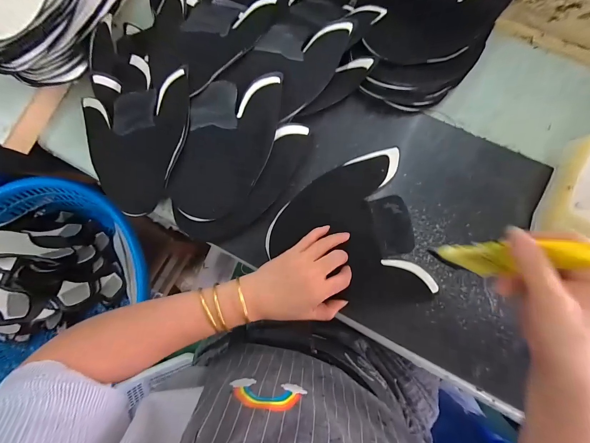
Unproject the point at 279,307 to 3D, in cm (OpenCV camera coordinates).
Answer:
(-1.7, 9.2, 28.7)

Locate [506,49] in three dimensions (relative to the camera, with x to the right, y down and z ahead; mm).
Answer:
(323, -262, 409)

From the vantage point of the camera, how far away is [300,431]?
197mm

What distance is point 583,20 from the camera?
0.371 m

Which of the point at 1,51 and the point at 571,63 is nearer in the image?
the point at 1,51

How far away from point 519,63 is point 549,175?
0.192 metres

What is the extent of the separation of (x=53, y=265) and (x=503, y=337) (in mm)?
822

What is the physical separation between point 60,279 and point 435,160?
790 mm

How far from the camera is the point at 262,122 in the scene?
0.363m

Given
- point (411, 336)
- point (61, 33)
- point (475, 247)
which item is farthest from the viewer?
point (61, 33)

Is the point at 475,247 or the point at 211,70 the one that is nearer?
the point at 475,247

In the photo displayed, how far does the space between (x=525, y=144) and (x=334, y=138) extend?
0.919 ft

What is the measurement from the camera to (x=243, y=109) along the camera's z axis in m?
0.367

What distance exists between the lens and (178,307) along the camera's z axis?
0.280 meters

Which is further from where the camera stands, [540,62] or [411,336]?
[540,62]

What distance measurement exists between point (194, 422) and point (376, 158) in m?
0.347

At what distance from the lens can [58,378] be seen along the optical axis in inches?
8.89

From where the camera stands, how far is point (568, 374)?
0.714 ft

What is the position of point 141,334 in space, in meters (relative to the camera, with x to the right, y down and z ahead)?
(-0.155, 0.114, 0.271)

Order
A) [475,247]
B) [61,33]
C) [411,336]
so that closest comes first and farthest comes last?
[475,247] → [411,336] → [61,33]

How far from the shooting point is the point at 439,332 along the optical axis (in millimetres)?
337

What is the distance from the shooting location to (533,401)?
245 millimetres

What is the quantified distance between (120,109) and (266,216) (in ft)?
0.965
